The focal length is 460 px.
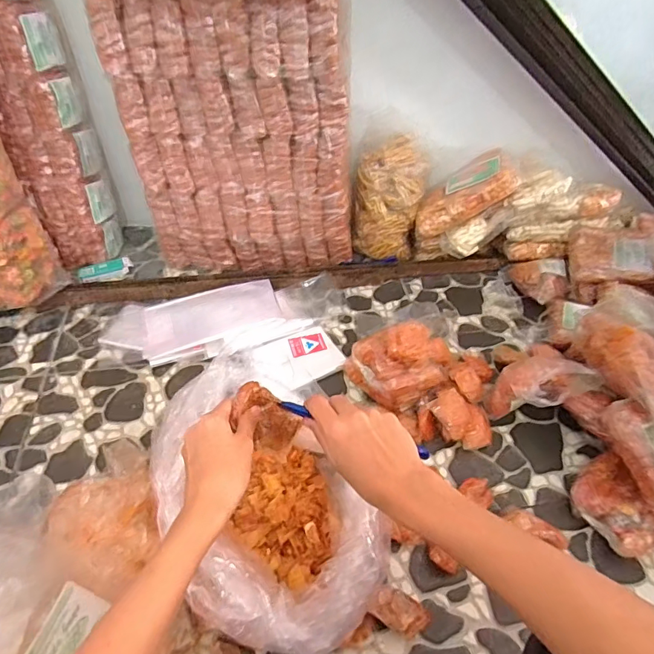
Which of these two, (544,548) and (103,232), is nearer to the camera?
(544,548)

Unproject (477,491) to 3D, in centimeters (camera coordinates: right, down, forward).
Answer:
(23.9, 26.2, 73.3)

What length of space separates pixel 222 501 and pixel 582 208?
100.8 cm

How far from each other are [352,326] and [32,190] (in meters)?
0.755

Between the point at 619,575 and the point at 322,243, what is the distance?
82.8cm

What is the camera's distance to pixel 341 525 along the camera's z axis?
0.692 metres

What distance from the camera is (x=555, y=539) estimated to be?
70.7cm

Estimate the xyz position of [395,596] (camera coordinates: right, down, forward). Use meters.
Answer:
(0.096, 0.376, 0.643)

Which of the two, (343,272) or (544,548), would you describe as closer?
(544,548)

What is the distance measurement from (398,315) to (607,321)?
16.21 inches

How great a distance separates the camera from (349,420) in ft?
1.271

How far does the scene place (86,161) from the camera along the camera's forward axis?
1.002 meters

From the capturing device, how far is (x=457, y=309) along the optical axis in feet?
3.593

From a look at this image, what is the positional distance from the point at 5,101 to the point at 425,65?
0.835 m

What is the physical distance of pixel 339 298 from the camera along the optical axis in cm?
109.1

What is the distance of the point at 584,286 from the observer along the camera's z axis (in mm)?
1055

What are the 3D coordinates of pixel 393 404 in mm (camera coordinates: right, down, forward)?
(126, 146, 870)

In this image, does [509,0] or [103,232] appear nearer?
[509,0]

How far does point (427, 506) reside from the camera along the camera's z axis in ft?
1.153

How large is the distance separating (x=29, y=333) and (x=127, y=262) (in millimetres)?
267

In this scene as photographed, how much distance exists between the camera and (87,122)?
3.255ft

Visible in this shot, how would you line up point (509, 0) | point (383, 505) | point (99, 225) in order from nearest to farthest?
point (383, 505) < point (509, 0) < point (99, 225)

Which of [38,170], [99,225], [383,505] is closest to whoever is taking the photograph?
[383,505]
